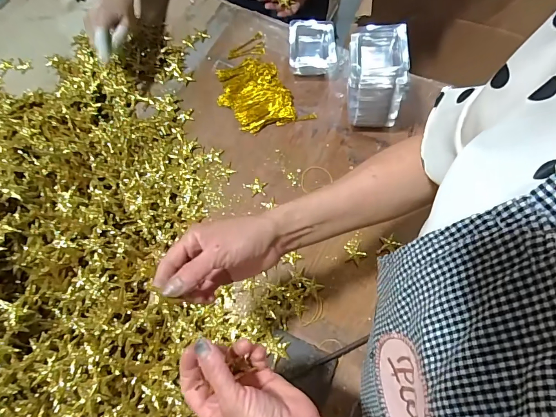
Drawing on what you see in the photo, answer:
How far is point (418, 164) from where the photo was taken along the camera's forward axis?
0.377m

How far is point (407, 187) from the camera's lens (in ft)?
1.245

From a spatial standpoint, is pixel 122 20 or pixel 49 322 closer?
pixel 49 322

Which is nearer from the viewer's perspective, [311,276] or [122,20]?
[311,276]

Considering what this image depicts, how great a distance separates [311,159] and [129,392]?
42.9 centimetres

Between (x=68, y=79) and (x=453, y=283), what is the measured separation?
74.6 centimetres

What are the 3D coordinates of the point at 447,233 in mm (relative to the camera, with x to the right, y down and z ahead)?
(103, 15, 222)

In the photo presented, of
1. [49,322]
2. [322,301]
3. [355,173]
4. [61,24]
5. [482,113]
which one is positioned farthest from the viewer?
[61,24]

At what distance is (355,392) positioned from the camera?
1.625 feet

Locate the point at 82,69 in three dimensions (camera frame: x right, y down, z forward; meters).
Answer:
(-0.368, -0.262, 0.687)

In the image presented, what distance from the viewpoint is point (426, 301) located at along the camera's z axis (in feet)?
0.752

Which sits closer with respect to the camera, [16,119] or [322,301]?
[322,301]

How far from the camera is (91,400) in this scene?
40.5cm

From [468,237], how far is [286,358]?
36.4 centimetres

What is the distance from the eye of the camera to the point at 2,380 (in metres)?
0.372

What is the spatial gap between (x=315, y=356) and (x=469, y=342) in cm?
34.2

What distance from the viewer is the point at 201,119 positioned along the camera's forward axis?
0.657m

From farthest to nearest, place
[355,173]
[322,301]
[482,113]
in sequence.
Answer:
[322,301]
[355,173]
[482,113]

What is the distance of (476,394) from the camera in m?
0.188

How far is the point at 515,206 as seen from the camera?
190 mm

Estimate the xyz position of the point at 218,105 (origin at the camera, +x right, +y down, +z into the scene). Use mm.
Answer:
(-109, -188, 667)

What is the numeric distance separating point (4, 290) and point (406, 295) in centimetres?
45.4

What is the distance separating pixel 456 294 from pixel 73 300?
0.442 metres
